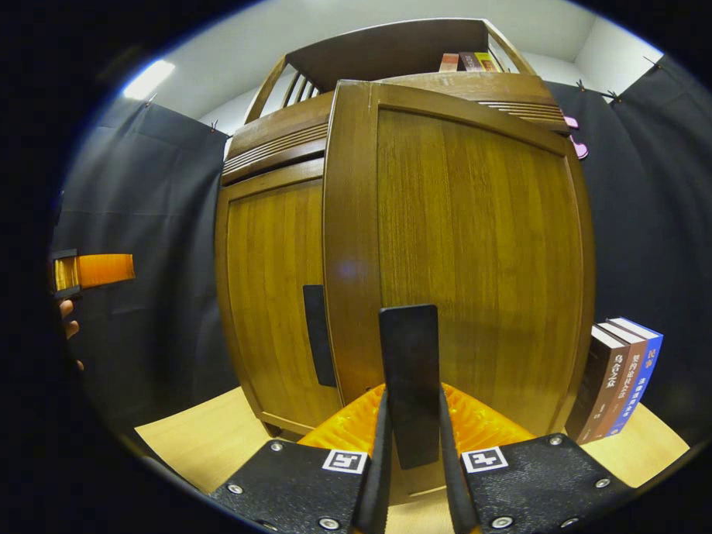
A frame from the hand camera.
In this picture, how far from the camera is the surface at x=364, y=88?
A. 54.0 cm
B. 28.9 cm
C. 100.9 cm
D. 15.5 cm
D
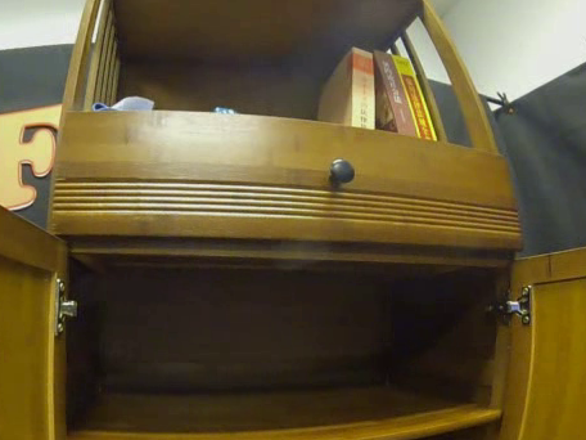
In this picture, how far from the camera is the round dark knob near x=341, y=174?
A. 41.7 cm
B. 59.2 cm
A
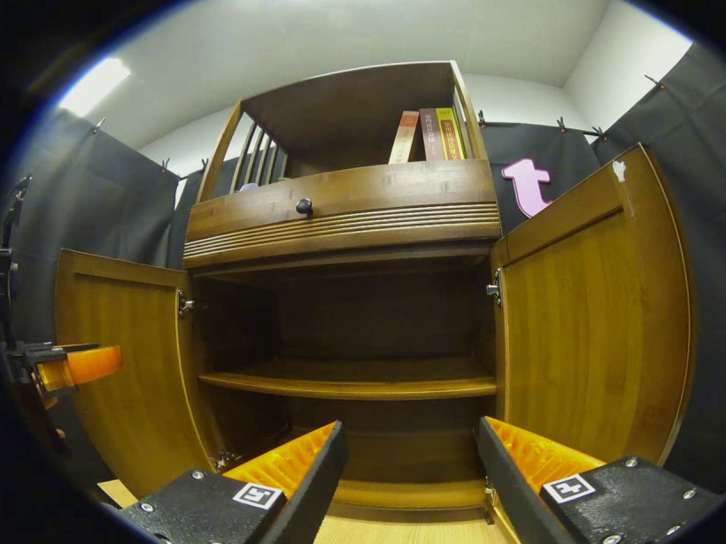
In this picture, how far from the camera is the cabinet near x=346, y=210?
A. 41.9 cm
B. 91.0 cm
A
